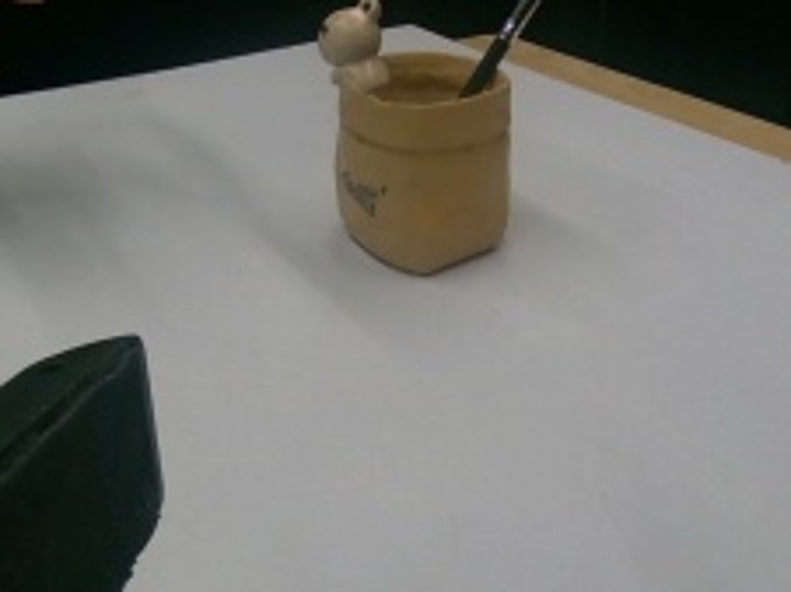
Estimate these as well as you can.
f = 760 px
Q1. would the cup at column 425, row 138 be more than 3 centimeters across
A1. Yes

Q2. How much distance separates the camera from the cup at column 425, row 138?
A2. 30 centimeters

